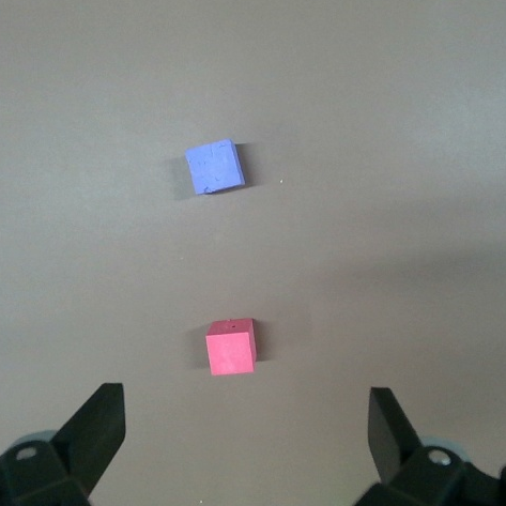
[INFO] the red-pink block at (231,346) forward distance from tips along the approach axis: 40 cm.
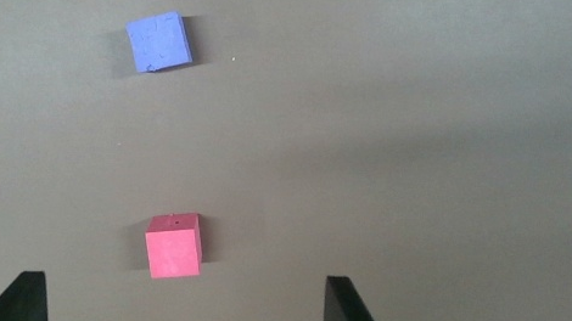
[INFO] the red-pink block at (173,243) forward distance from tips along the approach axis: 40 cm.
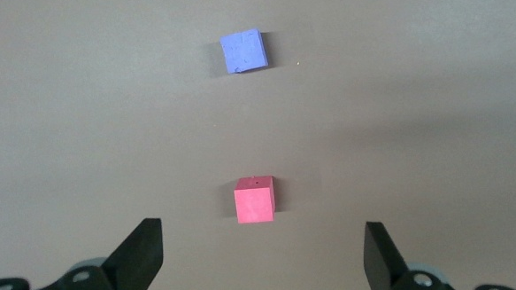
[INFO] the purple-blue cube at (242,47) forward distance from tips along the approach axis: 39 cm.
